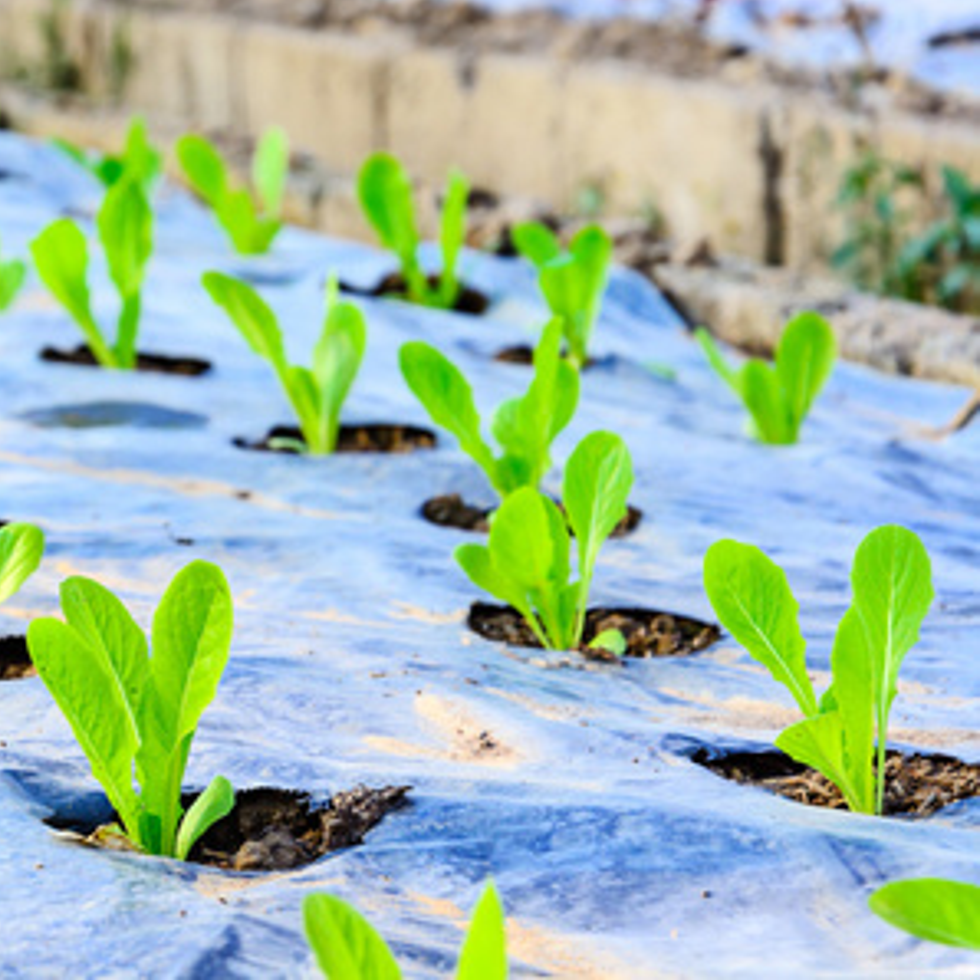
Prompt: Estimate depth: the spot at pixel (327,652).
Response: 814 mm

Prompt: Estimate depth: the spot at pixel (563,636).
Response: 828 mm

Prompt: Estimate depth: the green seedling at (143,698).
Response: 681 mm

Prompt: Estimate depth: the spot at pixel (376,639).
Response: 827 mm

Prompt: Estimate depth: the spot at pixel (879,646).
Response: 705 mm

